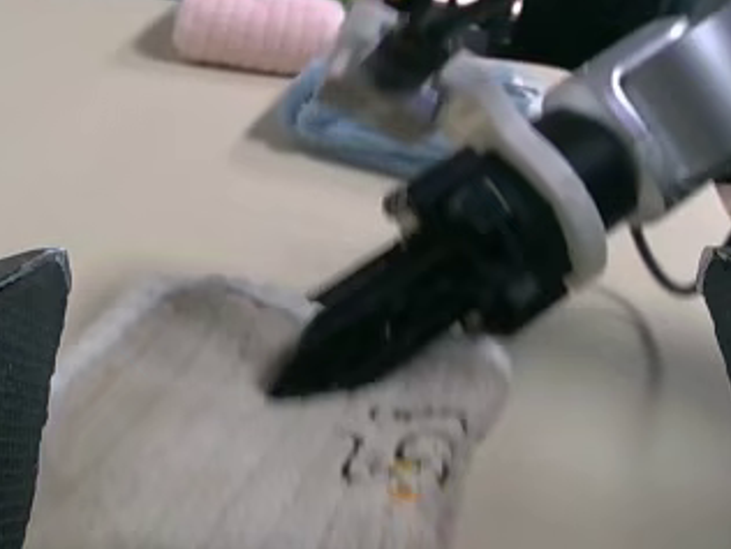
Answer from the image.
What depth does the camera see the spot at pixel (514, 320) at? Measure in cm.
~30.0 cm

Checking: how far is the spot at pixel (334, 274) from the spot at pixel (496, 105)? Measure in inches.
~4.5 in

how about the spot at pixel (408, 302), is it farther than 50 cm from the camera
no

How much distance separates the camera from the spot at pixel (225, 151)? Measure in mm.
~492 mm

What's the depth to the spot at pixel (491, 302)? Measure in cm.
~29.3 cm

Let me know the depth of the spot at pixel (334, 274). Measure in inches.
~14.9 in

